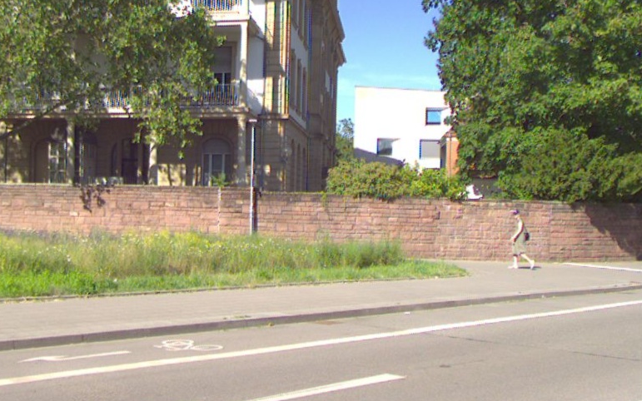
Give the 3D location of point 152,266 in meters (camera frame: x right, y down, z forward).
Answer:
(-3.49, 1.32, 16.89)

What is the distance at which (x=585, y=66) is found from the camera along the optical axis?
118 feet

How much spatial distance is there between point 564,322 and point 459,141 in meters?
57.7

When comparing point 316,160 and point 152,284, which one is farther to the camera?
point 316,160

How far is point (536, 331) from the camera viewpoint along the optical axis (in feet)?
42.0

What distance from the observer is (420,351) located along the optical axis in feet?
34.1

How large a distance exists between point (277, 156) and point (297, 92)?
6336mm

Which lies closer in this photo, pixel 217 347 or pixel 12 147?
pixel 217 347

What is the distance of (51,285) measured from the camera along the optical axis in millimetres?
13223

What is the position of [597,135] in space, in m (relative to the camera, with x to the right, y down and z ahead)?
(10.60, -2.42, 35.11)

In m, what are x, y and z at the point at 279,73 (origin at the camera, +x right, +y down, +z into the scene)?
(-2.23, -6.20, 42.60)

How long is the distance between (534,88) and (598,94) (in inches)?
154

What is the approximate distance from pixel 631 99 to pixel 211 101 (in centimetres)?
1949

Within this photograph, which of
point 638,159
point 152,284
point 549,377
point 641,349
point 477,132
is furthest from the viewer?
point 477,132

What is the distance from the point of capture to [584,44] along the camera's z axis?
35.5 metres

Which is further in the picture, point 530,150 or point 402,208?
point 530,150

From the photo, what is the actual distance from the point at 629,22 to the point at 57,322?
94.3 ft

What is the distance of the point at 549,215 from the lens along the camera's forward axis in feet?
111

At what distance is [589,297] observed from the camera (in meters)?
19.4

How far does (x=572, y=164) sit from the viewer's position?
3413cm

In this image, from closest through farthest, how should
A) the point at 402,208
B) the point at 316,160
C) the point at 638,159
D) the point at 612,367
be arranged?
the point at 612,367 → the point at 402,208 → the point at 638,159 → the point at 316,160

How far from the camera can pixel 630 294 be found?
20182mm

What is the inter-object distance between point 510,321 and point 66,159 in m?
31.7
